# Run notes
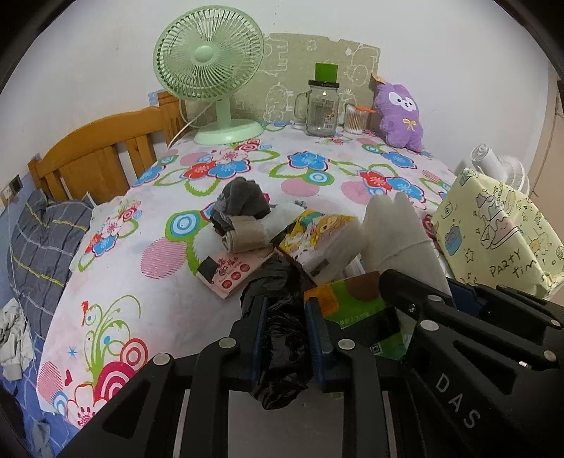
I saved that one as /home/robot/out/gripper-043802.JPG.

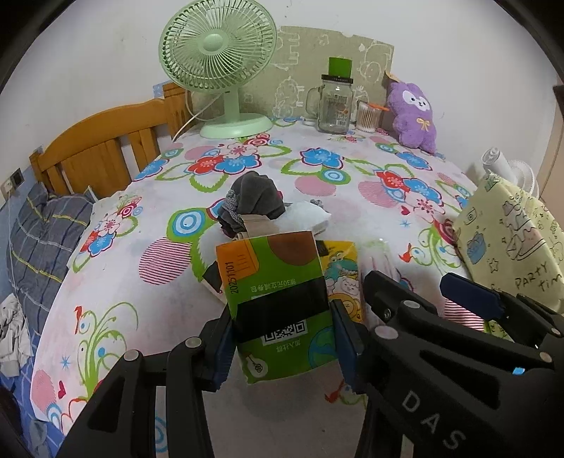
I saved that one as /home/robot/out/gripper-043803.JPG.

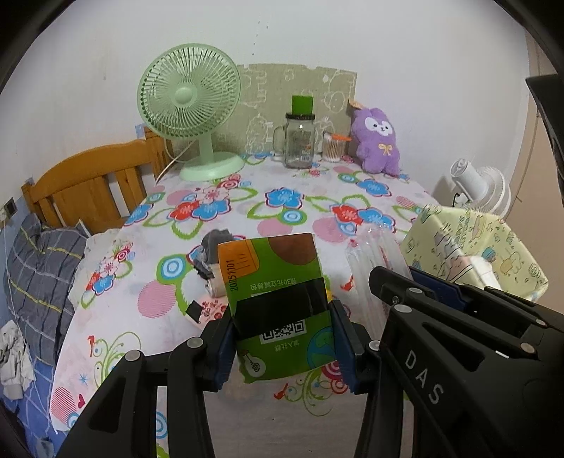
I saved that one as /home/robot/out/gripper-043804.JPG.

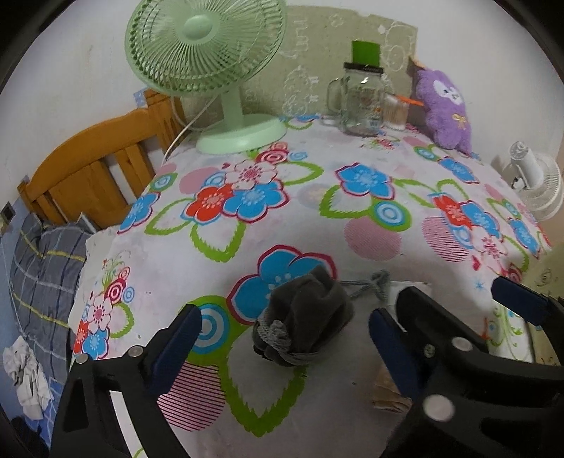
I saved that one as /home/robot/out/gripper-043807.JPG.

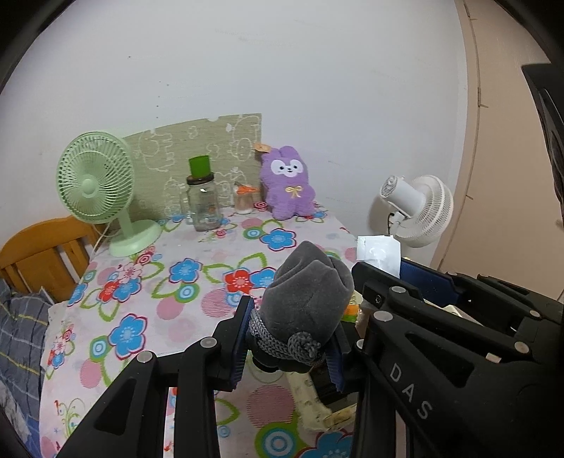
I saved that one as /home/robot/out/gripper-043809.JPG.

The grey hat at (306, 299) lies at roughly 76 mm from the camera.
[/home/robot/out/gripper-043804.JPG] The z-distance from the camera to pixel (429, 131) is 575 mm.
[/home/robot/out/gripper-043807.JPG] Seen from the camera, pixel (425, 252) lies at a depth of 172 mm.
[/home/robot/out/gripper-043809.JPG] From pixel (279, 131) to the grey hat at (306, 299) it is 627 mm.
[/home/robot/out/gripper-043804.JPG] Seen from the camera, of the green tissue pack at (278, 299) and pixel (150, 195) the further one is pixel (150, 195).
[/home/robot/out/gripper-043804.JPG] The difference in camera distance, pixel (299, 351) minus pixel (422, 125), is -471 mm.
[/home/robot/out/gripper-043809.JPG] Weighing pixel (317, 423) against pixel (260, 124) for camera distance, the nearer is pixel (317, 423).
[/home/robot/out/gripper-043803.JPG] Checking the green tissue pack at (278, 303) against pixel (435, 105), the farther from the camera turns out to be pixel (435, 105).
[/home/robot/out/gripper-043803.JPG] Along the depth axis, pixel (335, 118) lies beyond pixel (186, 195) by 155 mm.
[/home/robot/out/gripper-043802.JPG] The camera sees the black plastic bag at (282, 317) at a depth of 113 mm.
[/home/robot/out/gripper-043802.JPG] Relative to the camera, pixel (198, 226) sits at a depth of 235 mm.
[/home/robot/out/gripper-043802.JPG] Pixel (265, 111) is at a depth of 537 mm.
